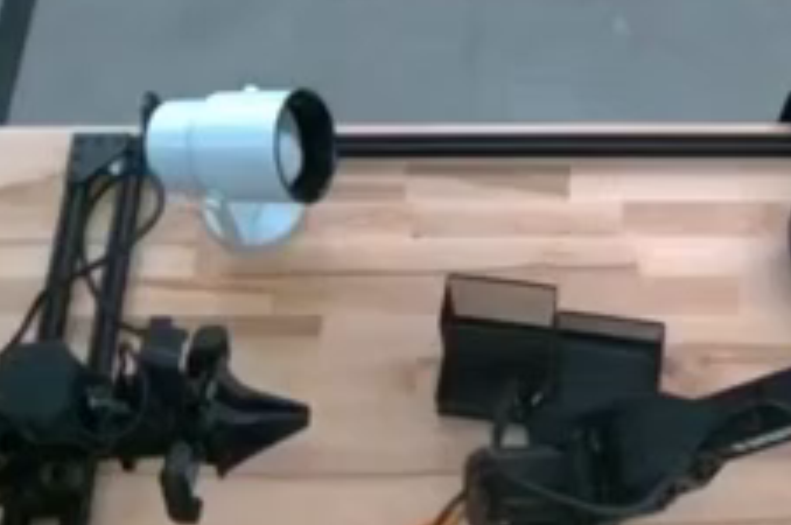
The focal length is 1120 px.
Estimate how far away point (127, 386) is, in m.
0.86
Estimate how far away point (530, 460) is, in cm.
79.3
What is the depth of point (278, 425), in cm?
87.0
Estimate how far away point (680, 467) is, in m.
0.74
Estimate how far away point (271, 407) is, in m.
0.88
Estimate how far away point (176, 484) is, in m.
0.79
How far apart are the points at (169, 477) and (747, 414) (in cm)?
40.3
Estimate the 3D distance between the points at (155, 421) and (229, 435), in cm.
5.8
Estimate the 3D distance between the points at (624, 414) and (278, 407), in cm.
28.5
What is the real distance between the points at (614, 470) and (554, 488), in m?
0.06
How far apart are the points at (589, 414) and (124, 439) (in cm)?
35.3
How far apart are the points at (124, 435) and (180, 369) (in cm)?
7.7
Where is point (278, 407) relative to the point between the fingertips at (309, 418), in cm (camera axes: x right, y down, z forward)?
-2.4, -0.9, -0.4
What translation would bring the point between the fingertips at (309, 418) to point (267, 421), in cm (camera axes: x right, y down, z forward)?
-2.9, 0.1, -2.1
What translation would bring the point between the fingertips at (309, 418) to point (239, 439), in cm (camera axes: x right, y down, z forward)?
-5.2, 1.5, -1.7
